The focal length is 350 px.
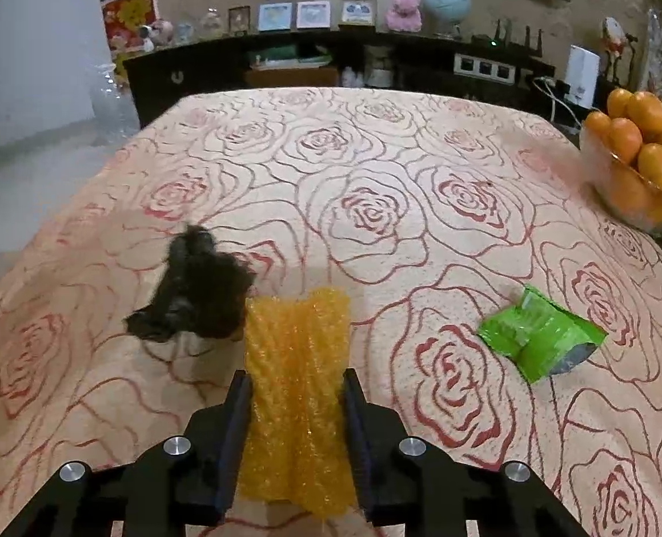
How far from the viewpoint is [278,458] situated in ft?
0.33

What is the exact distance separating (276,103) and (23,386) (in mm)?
477

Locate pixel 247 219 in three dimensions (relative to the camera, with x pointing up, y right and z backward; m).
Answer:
(0.037, -0.063, -0.259)

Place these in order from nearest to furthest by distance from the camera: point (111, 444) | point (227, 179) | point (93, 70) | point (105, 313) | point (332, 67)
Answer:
point (111, 444)
point (105, 313)
point (227, 179)
point (332, 67)
point (93, 70)

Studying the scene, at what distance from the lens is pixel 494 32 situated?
3.939 ft

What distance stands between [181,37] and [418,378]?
5.109 feet

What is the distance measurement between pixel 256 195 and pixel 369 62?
128.5 cm

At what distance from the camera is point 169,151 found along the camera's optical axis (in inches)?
14.40

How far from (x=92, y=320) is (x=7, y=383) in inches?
3.04

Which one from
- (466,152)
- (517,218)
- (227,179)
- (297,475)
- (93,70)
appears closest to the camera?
(297,475)

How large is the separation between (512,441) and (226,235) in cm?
22.1

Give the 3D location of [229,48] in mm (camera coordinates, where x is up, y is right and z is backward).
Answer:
(850, -357, -1114)

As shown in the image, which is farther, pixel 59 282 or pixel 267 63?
pixel 267 63

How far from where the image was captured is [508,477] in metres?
0.06

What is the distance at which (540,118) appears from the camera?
1.620ft

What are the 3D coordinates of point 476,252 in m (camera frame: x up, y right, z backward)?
(0.013, 0.103, -0.235)

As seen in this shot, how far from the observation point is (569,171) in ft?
1.17

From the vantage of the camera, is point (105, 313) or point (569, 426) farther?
point (105, 313)

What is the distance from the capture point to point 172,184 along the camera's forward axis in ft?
1.01

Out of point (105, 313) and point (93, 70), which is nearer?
point (105, 313)

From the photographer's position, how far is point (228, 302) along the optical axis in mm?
165

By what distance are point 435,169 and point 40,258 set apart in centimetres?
37.5

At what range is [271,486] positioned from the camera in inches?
3.81
